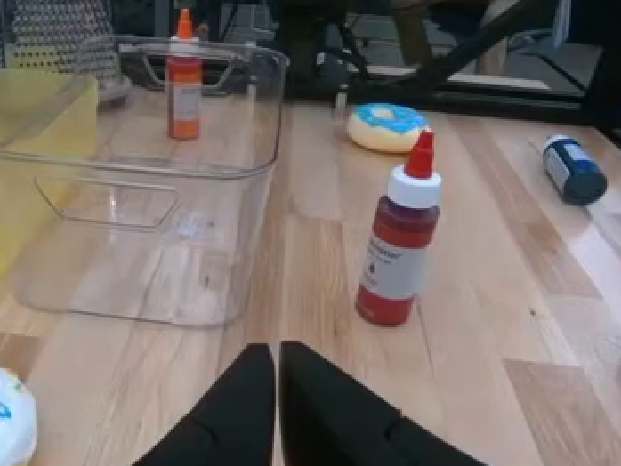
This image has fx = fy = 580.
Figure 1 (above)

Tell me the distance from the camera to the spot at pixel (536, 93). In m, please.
Its depth is about 0.793 m.
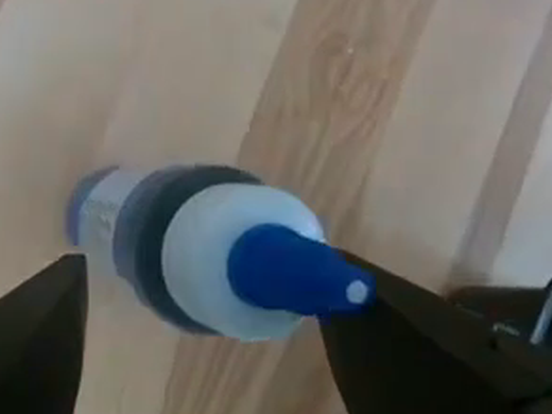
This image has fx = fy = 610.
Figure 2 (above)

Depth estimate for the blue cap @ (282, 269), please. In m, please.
The depth is 0.090 m.
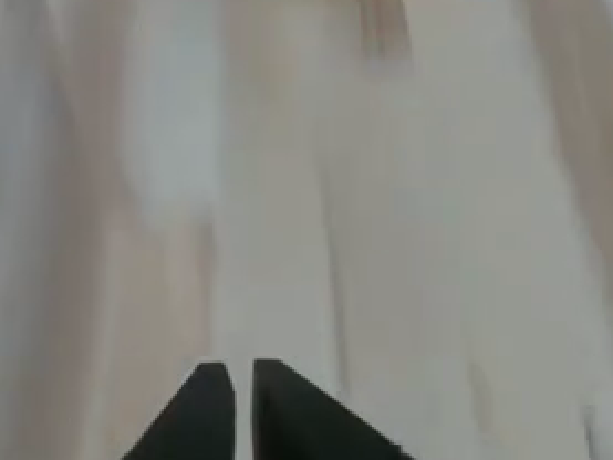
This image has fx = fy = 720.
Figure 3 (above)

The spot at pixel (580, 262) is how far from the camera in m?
Roughly 0.286 m.
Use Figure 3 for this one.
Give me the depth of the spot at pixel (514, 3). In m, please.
0.374 m or so.
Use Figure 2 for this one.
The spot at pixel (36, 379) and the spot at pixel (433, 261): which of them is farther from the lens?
That's the spot at pixel (433, 261).
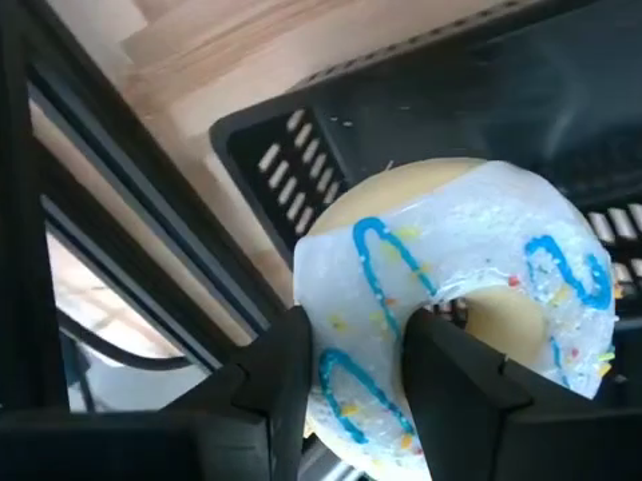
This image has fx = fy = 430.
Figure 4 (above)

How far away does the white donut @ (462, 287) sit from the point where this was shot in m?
Approximately 0.093 m.
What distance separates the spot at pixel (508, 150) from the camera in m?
That's 0.170 m.
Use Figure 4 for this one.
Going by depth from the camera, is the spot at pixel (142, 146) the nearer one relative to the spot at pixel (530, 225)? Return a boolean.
false
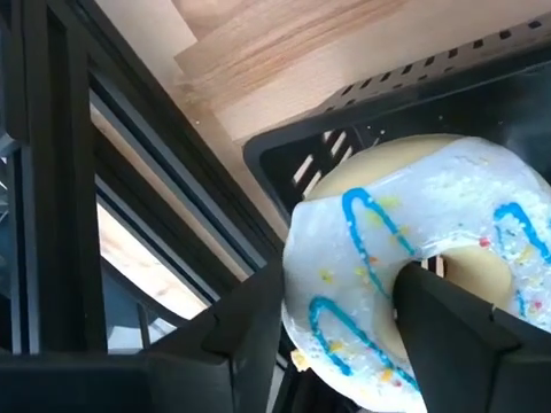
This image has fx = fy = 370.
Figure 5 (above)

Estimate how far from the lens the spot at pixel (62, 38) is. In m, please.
0.140 m or so.
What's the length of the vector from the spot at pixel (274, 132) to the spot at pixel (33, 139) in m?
Straight line: 0.082 m.
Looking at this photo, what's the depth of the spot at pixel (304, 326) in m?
It's about 0.100 m away.
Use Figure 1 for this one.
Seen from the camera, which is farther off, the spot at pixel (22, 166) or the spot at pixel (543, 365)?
That's the spot at pixel (543, 365).
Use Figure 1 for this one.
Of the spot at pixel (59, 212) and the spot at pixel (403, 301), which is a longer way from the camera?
The spot at pixel (403, 301) is more distant.
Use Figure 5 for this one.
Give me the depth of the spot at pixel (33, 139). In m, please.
The depth is 0.126 m.
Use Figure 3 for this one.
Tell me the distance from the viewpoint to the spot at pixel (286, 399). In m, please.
It's about 0.091 m away.
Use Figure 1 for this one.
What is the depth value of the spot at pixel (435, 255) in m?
Around 0.456 m.
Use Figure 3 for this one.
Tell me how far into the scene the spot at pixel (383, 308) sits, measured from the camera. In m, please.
It's about 0.275 m away.
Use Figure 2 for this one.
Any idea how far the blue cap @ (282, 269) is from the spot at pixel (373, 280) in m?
Around 0.013 m.
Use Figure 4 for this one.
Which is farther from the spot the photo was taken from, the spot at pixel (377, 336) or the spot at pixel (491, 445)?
The spot at pixel (377, 336) is the farther one.
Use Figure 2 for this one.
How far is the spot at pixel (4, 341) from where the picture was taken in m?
Roughly 0.067 m from the viewpoint.
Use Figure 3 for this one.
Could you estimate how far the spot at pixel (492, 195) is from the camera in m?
Close to 0.305 m.
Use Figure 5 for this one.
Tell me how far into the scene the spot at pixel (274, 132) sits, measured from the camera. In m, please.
That's 0.100 m.
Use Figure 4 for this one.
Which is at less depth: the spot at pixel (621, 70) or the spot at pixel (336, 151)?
the spot at pixel (621, 70)
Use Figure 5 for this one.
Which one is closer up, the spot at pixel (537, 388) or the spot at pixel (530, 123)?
It's the spot at pixel (537, 388).
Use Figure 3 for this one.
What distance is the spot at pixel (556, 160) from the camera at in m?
About 0.315 m.
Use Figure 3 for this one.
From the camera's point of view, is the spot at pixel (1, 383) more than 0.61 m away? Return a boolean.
false
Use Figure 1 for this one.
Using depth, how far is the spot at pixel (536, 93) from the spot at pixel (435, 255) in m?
That's roughly 0.433 m.
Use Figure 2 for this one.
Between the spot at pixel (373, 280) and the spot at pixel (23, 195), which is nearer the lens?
That's the spot at pixel (373, 280).
